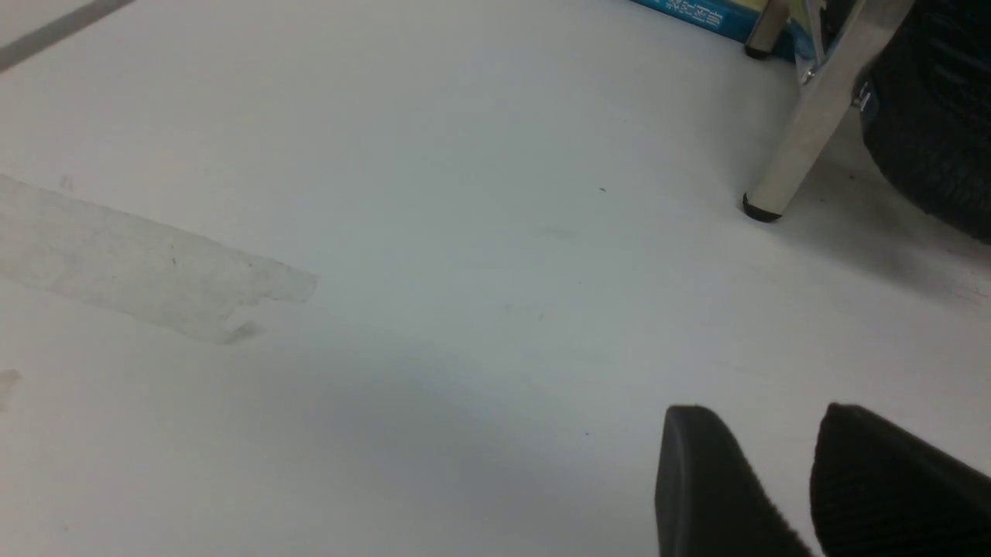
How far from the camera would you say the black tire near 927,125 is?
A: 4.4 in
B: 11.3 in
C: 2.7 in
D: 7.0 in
B
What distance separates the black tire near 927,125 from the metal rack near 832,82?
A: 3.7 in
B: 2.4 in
B
